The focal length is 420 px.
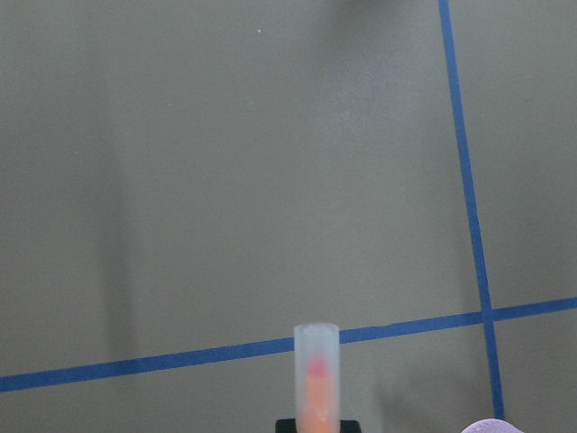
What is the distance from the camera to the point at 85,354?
0.289 meters

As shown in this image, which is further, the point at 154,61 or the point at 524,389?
the point at 524,389

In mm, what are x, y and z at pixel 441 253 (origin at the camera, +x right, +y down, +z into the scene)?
(129, 29, 352)

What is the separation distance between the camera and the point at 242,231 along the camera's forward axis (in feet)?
1.049

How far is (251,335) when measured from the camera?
31.4cm

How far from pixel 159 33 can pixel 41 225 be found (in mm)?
166

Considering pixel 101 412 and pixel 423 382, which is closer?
pixel 101 412

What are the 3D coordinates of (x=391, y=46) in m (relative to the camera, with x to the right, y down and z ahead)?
(0.089, -0.148, 0.361)

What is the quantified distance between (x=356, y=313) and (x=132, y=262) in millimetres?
175

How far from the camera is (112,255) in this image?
299mm

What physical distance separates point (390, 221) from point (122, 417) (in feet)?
0.814

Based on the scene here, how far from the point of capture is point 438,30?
372 mm

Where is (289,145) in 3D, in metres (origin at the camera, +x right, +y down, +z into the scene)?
(0.001, -0.058, 0.334)

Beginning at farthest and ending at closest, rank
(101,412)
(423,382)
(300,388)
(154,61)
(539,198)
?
1. (539,198)
2. (423,382)
3. (154,61)
4. (101,412)
5. (300,388)

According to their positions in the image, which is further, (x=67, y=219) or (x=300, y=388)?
(x=67, y=219)

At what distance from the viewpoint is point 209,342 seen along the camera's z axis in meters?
0.307

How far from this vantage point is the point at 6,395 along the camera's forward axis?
0.907 feet

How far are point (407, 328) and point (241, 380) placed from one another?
0.138m

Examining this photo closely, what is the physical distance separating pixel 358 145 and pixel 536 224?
18.0 cm

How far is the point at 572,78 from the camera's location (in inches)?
15.67

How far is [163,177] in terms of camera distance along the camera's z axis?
311 mm

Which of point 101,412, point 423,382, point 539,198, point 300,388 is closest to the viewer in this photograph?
point 300,388

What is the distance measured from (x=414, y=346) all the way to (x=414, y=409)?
0.049m
